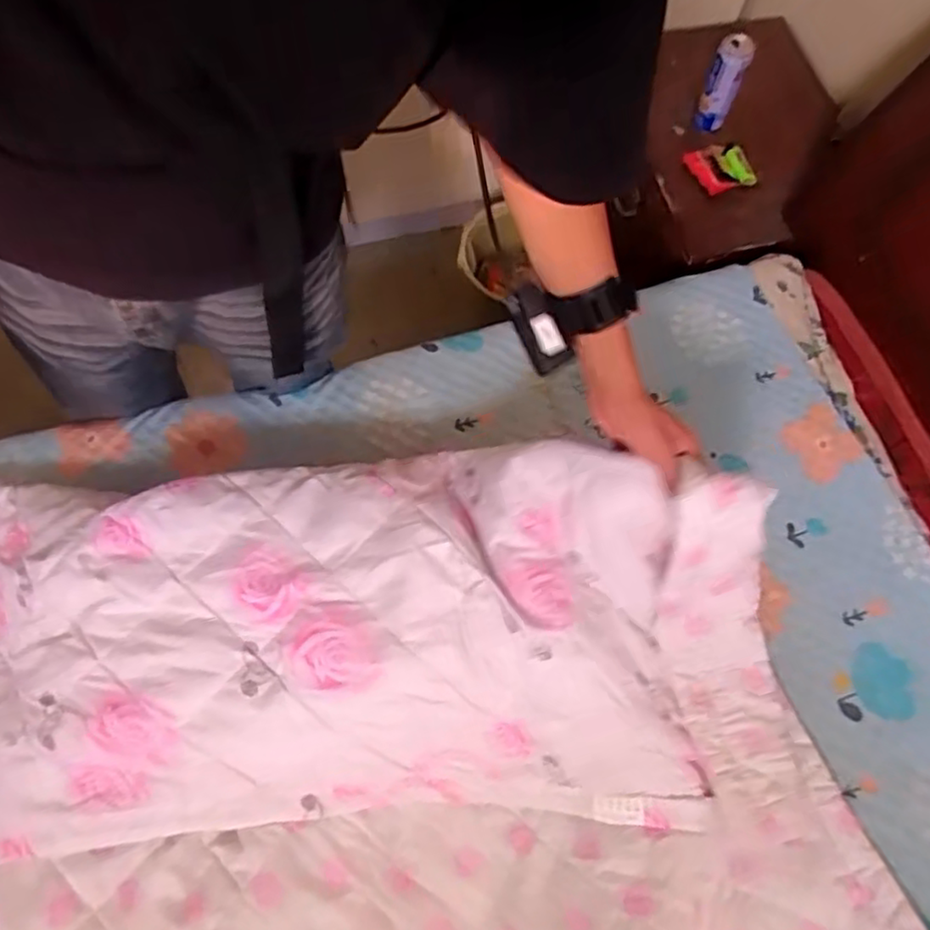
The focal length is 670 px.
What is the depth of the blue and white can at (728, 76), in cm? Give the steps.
Edges: (744, 33), (700, 131)
True size ≈ 15.7 cm
Size in the image = sqrt((744 - 700)^2 + (131 - 33)^2) = 107 px
Depth = focal length * true size / size in the image = 670 * 15.7 / 107 = 98.3 cm
